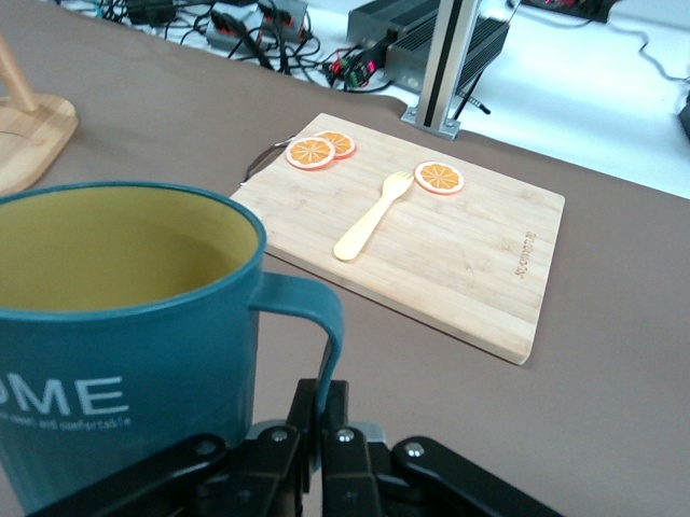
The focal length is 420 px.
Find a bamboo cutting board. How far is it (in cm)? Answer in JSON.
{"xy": [458, 261], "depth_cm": 41.1}
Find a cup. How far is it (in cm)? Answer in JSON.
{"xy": [135, 288], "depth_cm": 14.7}
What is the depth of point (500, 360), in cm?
36.3
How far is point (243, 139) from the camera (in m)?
0.54
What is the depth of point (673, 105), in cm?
71.7
